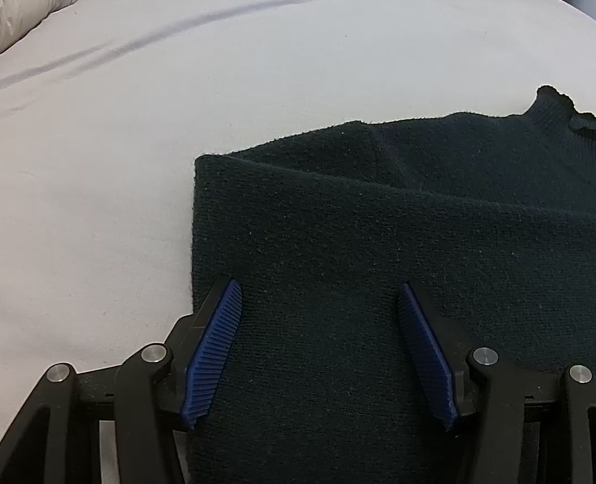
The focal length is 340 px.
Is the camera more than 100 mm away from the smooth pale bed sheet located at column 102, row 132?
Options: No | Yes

Yes

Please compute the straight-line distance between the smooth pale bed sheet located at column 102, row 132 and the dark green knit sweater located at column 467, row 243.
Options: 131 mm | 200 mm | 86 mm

200 mm

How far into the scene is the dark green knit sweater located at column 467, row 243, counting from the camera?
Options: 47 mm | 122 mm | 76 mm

122 mm

